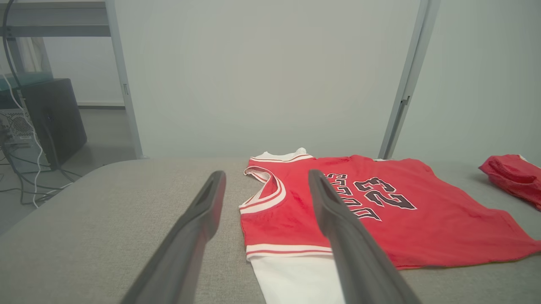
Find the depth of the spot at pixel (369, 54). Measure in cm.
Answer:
Maybe 69.2 cm.
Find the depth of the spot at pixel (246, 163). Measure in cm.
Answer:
Maybe 47.5 cm.
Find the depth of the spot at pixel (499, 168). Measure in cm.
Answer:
Maybe 41.2 cm.
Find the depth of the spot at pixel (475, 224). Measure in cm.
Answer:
Maybe 30.0 cm.
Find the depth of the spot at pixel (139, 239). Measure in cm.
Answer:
Maybe 25.8 cm.
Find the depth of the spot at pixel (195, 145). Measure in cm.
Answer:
Maybe 78.0 cm.
